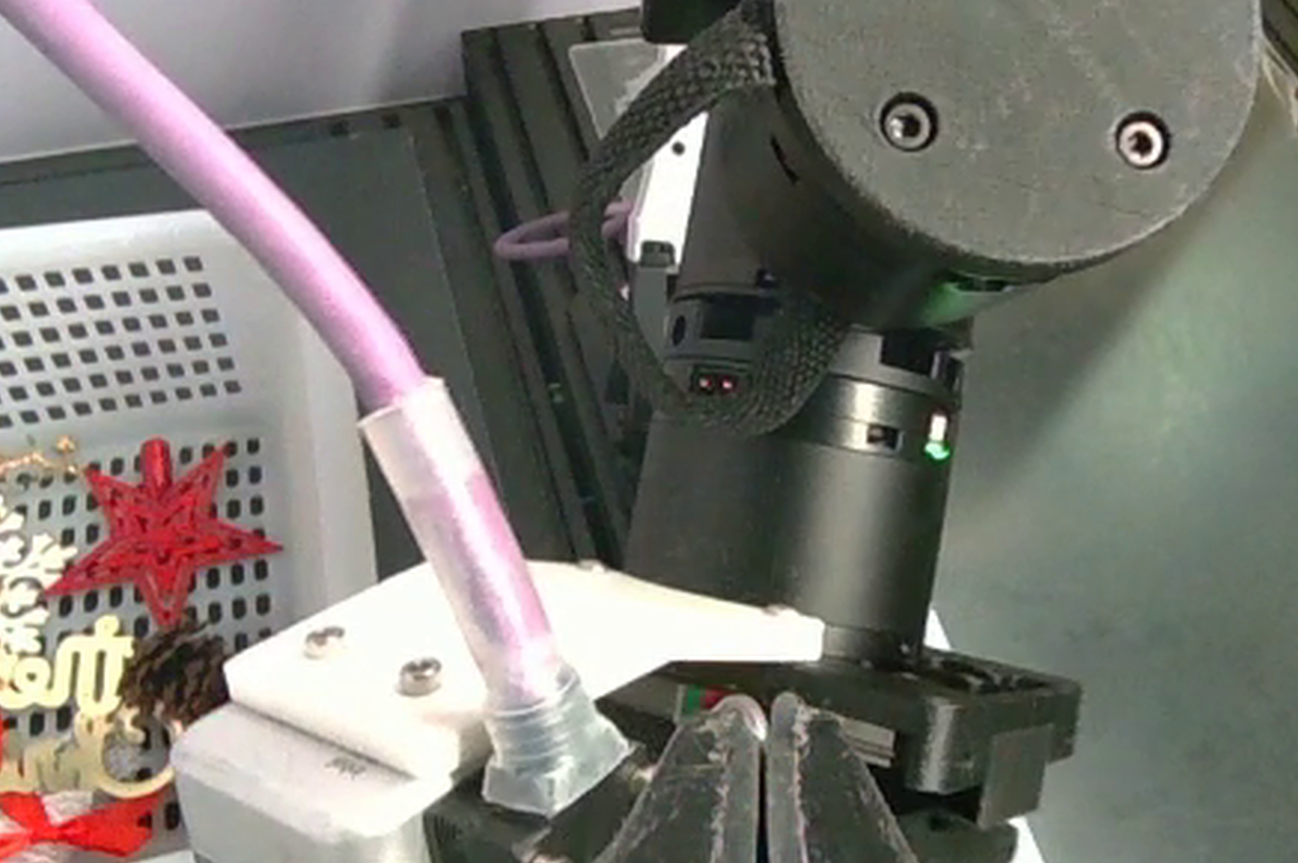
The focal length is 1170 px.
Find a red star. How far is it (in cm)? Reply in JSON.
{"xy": [168, 534], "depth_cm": 49.2}
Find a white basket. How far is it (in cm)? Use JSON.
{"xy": [114, 334], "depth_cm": 48.9}
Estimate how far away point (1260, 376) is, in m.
0.639
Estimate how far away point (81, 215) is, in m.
0.632
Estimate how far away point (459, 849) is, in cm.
12.9
